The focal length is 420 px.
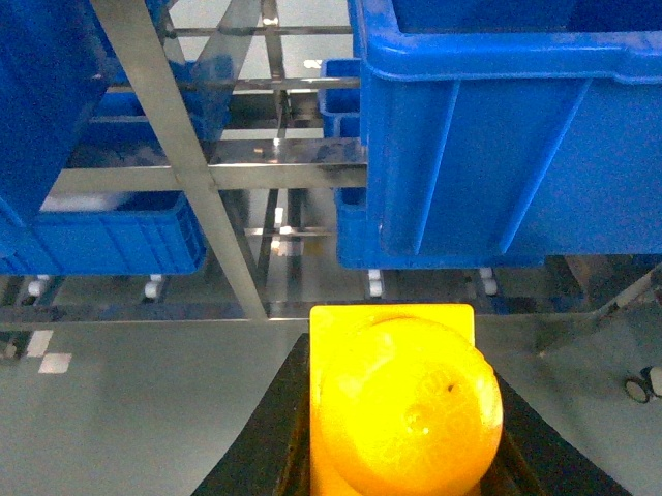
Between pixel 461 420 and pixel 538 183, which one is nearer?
pixel 461 420

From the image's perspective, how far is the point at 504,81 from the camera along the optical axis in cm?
19.8

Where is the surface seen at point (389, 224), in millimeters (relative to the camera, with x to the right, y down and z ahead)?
(33, -24, 296)

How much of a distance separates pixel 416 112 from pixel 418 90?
0.045 ft

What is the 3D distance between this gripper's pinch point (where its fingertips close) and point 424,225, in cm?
20.2

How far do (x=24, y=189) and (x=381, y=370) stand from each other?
377mm

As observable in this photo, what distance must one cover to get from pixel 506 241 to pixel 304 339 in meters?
0.25

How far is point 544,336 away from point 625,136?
79.1cm

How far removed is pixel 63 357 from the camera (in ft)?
3.06

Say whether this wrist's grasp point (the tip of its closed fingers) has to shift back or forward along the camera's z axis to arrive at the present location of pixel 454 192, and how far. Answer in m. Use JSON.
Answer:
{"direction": "forward", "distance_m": 0.164}

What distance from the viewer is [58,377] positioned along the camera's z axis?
2.991ft

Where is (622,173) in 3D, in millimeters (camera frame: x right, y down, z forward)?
(171, -52, 254)

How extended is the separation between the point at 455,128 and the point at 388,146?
3.8 centimetres

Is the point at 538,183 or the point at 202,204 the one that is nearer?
the point at 538,183

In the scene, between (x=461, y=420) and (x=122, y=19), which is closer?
(x=461, y=420)

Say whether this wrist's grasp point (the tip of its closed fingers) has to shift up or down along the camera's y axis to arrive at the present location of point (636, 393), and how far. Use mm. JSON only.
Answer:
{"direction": "down", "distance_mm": 270}

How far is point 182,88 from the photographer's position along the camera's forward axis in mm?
349

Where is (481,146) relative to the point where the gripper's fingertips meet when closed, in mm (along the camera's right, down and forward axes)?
(70, -86, 135)

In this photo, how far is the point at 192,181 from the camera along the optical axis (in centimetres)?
42.1

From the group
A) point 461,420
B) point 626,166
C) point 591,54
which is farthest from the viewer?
point 626,166

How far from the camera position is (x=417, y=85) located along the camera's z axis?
20.0cm

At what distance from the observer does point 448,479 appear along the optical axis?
6.6 cm

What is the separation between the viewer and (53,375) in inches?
35.97

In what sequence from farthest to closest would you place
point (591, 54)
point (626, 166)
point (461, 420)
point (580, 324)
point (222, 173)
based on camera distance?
point (580, 324) → point (222, 173) → point (626, 166) → point (591, 54) → point (461, 420)

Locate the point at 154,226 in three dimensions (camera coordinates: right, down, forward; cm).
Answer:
(-30.7, -5.1, 68.1)

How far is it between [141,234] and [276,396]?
2.372 feet

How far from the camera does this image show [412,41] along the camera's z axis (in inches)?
7.46
